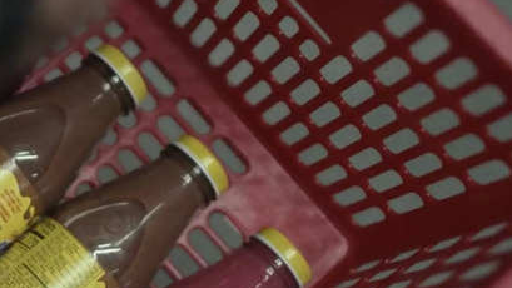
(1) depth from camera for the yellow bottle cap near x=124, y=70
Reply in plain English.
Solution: Around 0.633 metres.
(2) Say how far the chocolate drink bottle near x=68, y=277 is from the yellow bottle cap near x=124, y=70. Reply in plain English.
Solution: ~0.128 metres
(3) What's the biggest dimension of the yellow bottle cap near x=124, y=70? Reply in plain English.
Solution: 0.039 metres, roughly.
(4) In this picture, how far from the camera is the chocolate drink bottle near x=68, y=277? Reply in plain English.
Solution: Roughly 0.590 metres from the viewpoint.
